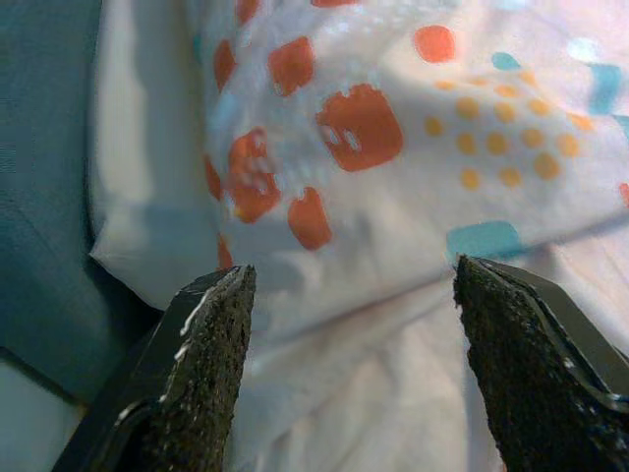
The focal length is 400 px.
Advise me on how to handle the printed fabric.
Pinch a raised fold gently between the fingers and lift slowly so the fabric doesn't snag.

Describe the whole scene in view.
Two dark, rough-textured gripper fingers reach in from the bottom of the view over crumpled, pale fabric. The fabric is printed with orange-red shapes, yellow-orange dots and teal patches. A plain dark blue-teal surface lies along the left side.

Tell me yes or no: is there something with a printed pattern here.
Yes, there is a printed pattern on the pale fabric.

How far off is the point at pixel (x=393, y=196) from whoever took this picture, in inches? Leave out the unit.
6.6

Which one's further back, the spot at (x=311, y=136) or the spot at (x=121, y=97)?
spot at (x=121, y=97)

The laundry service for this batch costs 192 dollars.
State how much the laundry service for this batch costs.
192 dollars

